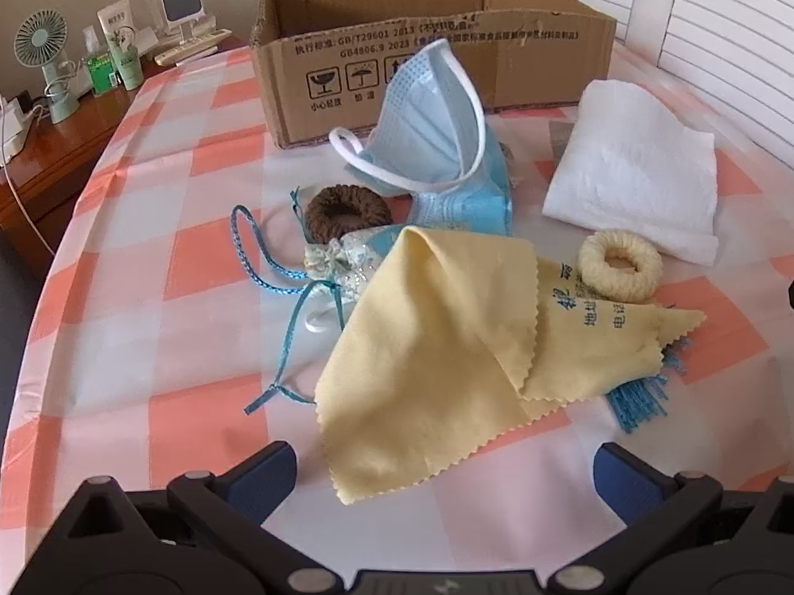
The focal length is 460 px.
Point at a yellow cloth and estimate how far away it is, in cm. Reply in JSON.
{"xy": [445, 350], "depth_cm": 16.9}
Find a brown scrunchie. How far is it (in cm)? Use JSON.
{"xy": [348, 210], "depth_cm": 22.3}
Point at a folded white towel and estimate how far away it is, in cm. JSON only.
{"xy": [635, 172], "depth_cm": 22.5}
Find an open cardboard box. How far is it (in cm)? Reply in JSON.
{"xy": [533, 65], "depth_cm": 27.3}
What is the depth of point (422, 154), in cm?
16.8
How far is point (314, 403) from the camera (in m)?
0.17
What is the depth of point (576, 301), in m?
0.18
